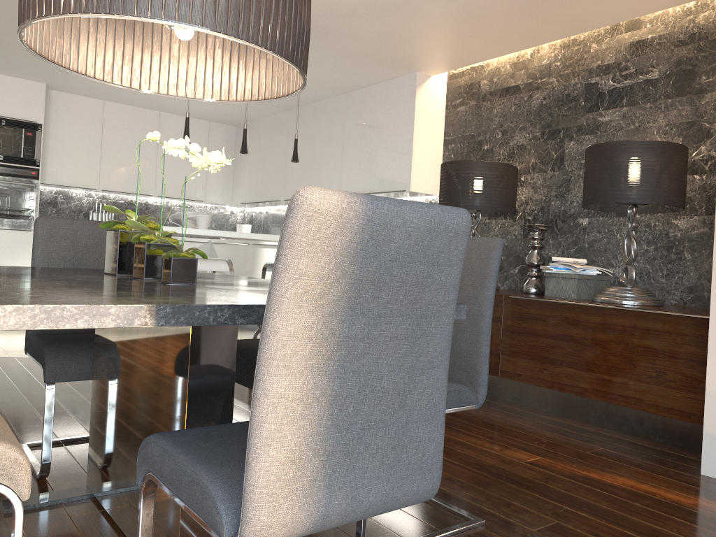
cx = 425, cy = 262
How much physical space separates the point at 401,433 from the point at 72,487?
1.68 meters

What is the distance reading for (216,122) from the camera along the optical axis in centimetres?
784

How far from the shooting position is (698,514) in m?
2.25

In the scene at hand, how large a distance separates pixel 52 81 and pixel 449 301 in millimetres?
6766

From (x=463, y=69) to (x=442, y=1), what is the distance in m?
1.54

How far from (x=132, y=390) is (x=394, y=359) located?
3.68 ft

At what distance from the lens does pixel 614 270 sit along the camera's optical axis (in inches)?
164

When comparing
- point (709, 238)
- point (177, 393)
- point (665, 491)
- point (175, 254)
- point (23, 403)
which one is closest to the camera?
point (177, 393)

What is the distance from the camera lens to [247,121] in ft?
25.3

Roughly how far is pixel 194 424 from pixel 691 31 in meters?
3.71

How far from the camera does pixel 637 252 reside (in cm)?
367

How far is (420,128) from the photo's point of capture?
5339 mm

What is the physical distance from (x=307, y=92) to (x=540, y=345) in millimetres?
3799

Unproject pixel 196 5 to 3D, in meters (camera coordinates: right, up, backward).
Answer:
(-0.57, 0.64, -1.53)

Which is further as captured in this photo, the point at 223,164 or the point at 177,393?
the point at 223,164

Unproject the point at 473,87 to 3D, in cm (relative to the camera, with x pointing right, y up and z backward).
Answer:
(41, 150, -527)

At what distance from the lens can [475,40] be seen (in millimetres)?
4476

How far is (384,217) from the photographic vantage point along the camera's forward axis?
98 cm

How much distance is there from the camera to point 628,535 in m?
2.03

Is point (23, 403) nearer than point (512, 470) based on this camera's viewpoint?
No

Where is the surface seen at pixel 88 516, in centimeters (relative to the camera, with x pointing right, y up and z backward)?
(-107, -80, -194)

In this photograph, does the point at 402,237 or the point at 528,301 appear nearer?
the point at 402,237

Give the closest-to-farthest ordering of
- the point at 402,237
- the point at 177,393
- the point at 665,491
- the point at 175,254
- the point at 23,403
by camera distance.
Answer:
the point at 402,237
the point at 177,393
the point at 175,254
the point at 665,491
the point at 23,403
